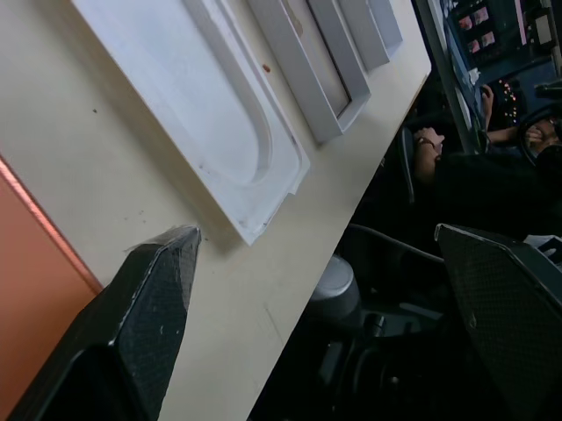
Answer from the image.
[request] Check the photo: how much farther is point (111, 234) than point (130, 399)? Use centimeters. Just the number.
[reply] 6
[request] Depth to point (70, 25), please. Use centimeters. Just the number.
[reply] 12
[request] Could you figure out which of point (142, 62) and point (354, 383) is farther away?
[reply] point (354, 383)
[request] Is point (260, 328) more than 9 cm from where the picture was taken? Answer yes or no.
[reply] Yes.
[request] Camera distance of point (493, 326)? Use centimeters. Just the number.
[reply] 8
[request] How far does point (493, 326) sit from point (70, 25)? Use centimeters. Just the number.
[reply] 16
